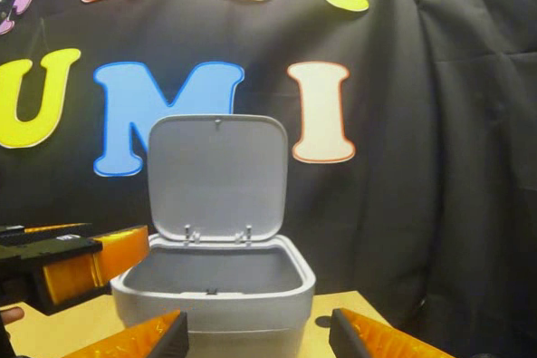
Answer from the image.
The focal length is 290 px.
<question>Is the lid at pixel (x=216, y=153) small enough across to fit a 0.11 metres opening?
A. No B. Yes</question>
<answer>A. No</answer>
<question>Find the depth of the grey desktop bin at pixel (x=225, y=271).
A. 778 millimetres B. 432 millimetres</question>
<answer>B. 432 millimetres</answer>
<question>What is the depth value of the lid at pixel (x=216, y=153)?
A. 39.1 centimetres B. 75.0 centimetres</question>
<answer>A. 39.1 centimetres</answer>
